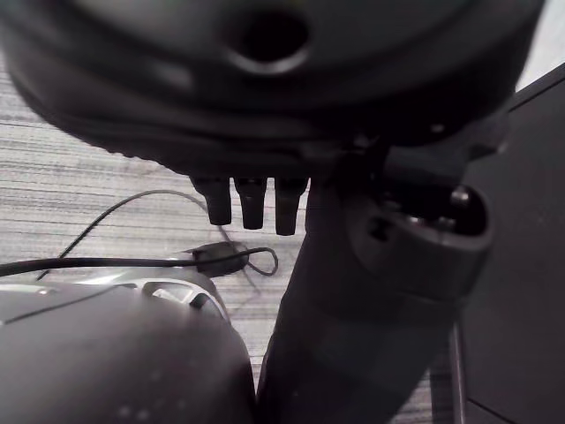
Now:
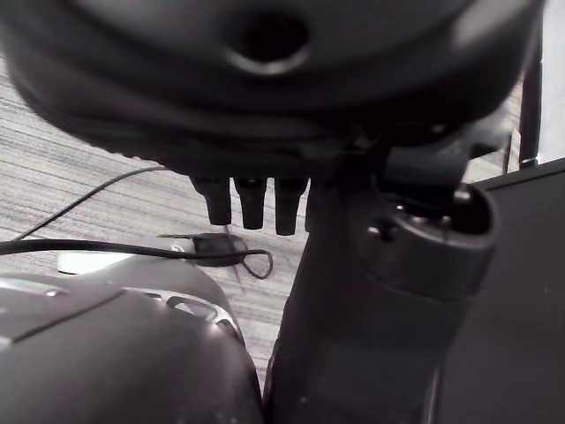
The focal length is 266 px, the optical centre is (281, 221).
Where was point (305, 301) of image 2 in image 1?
[290, 301]
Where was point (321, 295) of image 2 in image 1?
[308, 298]
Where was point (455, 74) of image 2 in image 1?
on the gripper
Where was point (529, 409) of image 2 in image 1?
on the gripper
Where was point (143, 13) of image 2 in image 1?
on the gripper
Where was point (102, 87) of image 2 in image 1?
on the gripper
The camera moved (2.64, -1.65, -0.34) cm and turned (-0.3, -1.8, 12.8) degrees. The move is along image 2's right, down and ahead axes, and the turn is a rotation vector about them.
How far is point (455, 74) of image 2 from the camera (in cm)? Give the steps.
Match in image 1: it moves with the camera, so can't triangulate
Estimated depth ≈ 5.1 cm
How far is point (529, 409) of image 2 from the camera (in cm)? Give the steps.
Match in image 1: it moves with the camera, so can't triangulate
Estimated depth ≈ 5.2 cm
